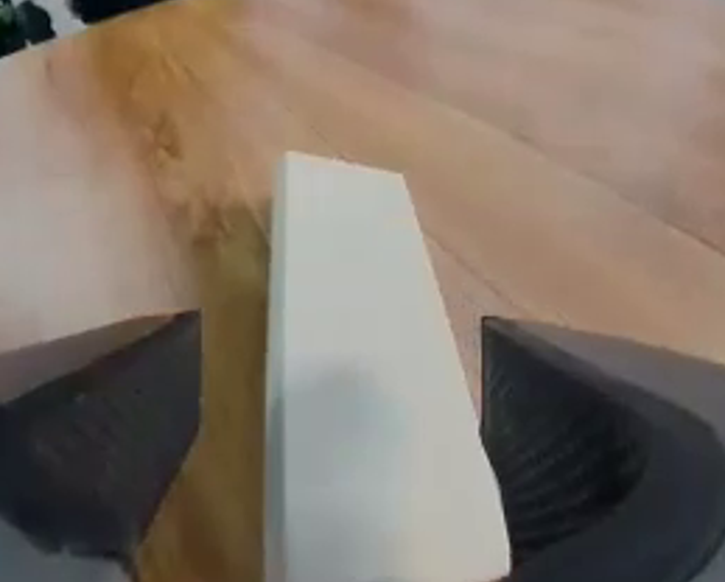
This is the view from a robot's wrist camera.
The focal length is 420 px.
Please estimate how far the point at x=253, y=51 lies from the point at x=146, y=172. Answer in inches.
6.9 in.
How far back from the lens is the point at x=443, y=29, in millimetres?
334 mm.
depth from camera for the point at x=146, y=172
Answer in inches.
9.5 in.
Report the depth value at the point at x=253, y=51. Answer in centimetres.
33.3 cm.
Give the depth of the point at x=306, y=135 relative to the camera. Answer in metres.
0.252 m.
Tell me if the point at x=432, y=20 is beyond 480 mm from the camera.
No.
